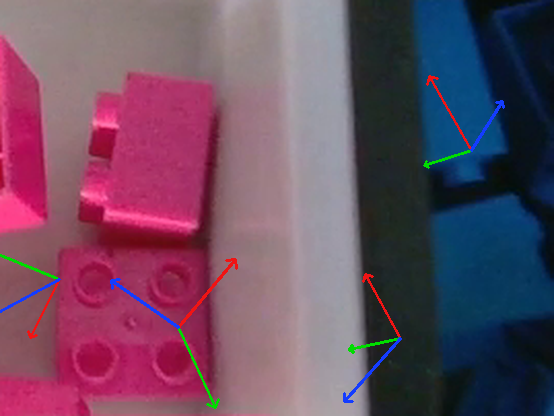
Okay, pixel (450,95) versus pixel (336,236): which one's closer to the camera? When pixel (450,95) and pixel (336,236) are compared by distance to the camera, the closer is pixel (336,236).
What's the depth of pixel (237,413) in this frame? Pixel (237,413) lies at roughly 15 cm from the camera.
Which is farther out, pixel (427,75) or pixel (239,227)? Of pixel (427,75) and pixel (239,227), the camera is farther from pixel (427,75).
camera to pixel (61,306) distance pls Pixel (61,306) appears at a camera distance of 16 cm.
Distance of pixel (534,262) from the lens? Pixel (534,262) is at a depth of 18 cm.
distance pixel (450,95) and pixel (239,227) Measured point to point, pixel (450,95) and pixel (239,227) are 6 cm apart.
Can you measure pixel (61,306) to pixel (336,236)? The 3D distance between pixel (61,306) and pixel (336,236) comes to 7 cm.
